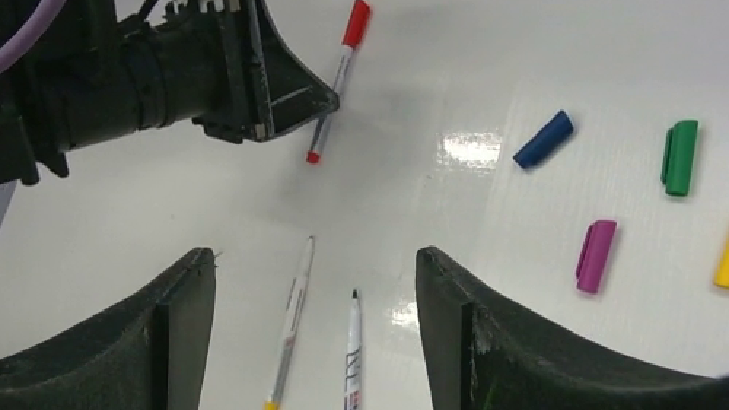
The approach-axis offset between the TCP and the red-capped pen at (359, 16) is 12.8 in.
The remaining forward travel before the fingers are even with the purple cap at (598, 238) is 4.0 in.
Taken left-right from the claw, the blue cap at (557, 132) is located 5.8 in right.
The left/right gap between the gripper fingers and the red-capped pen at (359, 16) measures 1.4 in right.
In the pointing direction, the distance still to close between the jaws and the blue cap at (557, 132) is 6.7 in.
